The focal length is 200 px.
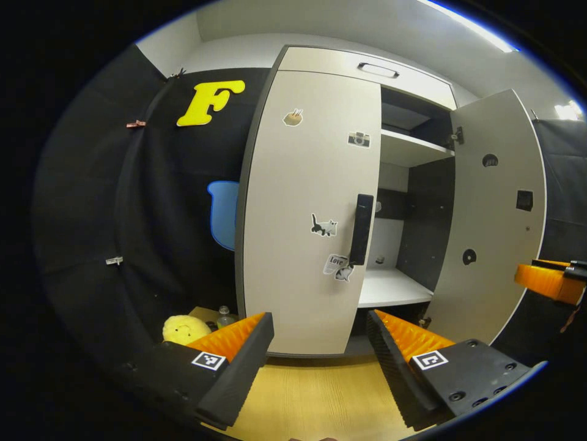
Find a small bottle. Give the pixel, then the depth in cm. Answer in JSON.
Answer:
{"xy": [225, 316], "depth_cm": 52.7}

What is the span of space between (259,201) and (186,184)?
0.543 m

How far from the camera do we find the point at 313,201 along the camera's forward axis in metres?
0.365

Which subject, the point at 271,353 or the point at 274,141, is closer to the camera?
the point at 274,141

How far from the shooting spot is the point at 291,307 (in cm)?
39.3

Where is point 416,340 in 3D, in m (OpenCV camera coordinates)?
(0.071, 0.083, 0.078)

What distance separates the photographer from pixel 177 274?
30.02 inches

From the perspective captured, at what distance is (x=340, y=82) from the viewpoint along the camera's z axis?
341 millimetres

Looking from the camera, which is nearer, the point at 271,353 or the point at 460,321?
the point at 460,321

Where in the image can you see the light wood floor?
[320, 397]

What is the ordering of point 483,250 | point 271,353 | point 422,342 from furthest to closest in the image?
point 271,353, point 483,250, point 422,342

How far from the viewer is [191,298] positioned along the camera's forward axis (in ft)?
2.556

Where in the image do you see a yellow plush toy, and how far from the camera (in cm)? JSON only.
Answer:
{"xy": [184, 328], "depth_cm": 48.4}

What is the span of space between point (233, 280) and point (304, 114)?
2.414ft

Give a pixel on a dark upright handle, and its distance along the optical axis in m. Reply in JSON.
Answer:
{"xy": [362, 228], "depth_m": 0.335}

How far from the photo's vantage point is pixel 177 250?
2.463 feet

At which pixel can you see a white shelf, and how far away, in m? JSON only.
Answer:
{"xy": [392, 288], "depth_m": 0.502}

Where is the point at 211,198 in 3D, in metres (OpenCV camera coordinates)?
(-0.332, -0.098, 0.735)

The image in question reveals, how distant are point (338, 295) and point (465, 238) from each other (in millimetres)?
337

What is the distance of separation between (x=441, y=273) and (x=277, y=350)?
19.73 inches

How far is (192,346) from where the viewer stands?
3.17 inches

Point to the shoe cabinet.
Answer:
[367,65]

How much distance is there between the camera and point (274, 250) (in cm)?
37.7
